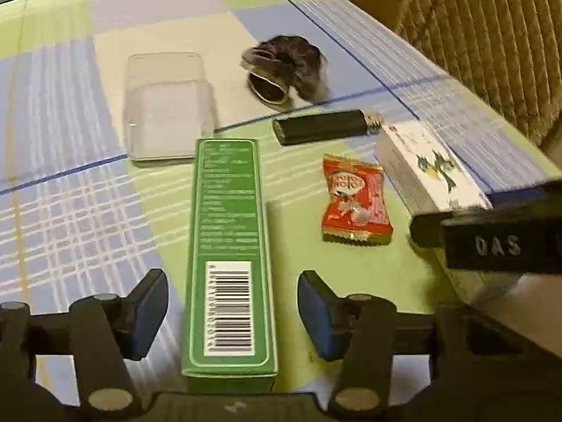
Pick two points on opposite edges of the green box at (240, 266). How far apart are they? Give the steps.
Physical size: about 2.9 cm
Endpoints: (188, 266), (269, 266)
Apparent size = 269 - 188 = 81 px
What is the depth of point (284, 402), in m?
0.061
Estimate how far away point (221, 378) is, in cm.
11.9
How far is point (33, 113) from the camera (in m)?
0.296
